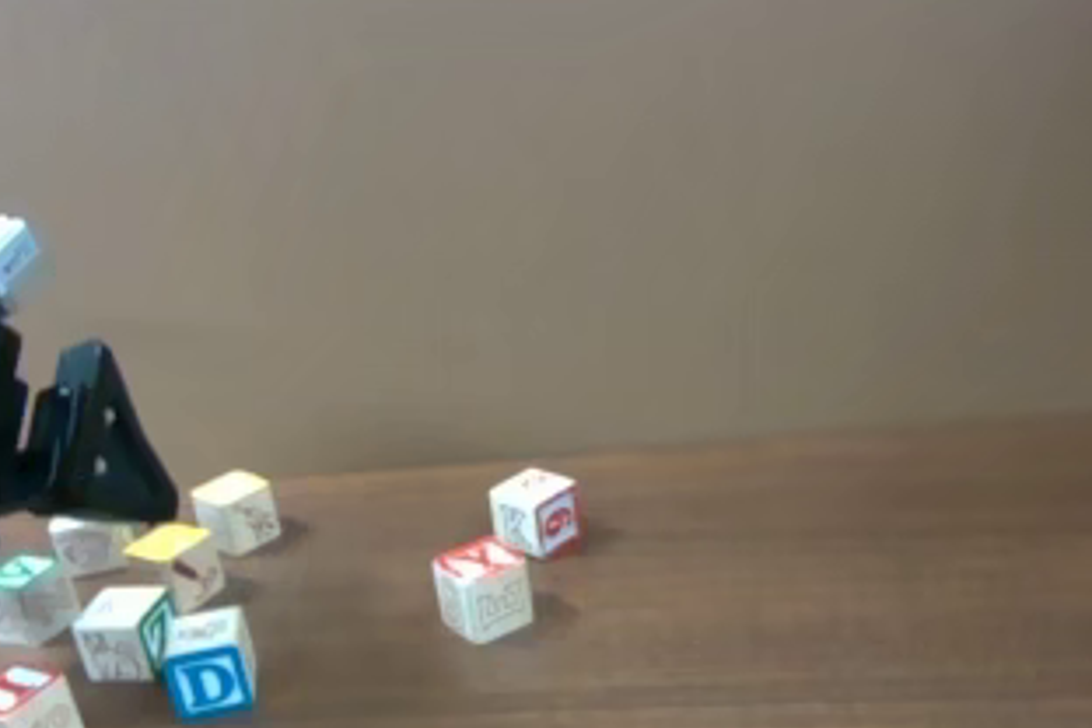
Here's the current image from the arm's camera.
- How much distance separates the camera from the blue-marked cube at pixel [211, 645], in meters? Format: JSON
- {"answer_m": 0.437}
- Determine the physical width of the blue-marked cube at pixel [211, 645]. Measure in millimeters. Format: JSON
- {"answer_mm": 34}
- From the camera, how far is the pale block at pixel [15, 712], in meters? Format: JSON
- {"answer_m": 0.413}
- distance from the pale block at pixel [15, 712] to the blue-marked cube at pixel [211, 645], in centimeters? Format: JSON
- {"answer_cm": 7.2}
